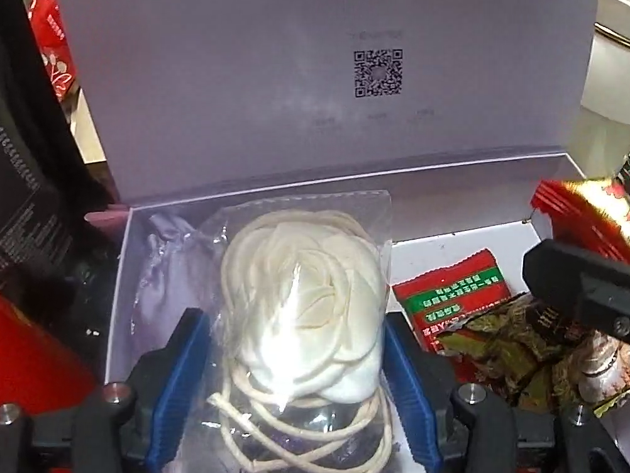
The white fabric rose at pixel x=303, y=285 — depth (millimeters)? 102 millimeters.
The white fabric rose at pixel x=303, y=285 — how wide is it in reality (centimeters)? 4.5 centimeters.
